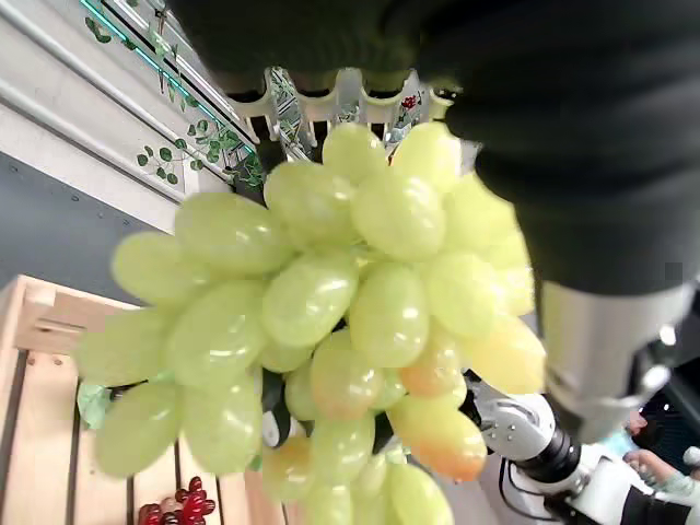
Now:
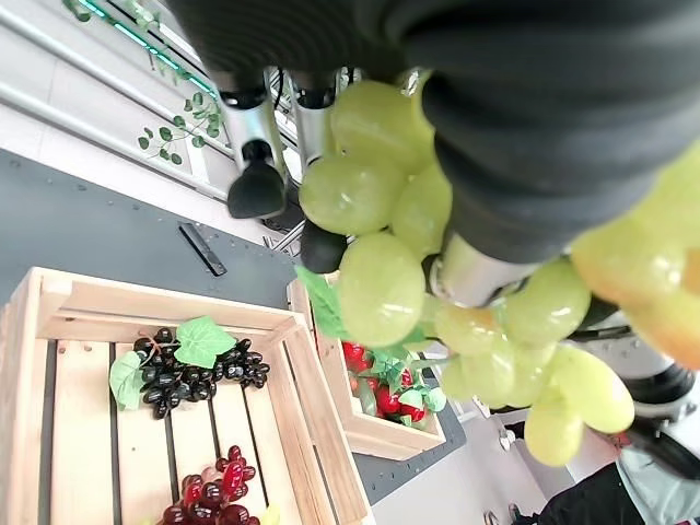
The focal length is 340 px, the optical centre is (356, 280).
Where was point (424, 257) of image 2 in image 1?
moved
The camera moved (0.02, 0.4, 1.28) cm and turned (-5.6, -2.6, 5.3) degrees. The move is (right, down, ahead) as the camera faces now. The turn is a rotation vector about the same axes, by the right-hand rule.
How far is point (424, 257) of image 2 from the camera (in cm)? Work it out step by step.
Match in image 1: it moved, so can't triangulate
Estimated depth ≈ 11.0 cm
